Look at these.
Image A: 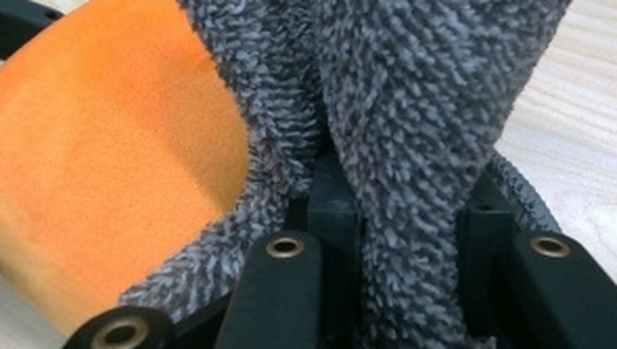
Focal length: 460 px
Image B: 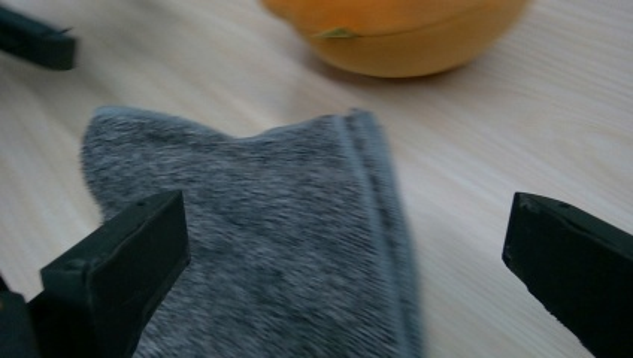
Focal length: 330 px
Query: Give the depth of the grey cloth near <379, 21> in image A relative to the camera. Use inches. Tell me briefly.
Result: About 2.5 in from the camera.
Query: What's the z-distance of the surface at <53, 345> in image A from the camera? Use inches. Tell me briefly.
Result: Roughly 7.2 in from the viewpoint.
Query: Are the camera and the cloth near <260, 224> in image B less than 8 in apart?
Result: yep
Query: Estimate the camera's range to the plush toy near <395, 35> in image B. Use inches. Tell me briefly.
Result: Estimated at 6.0 in.
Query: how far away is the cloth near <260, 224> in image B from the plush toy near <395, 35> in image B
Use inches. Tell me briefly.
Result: approx 4.4 in
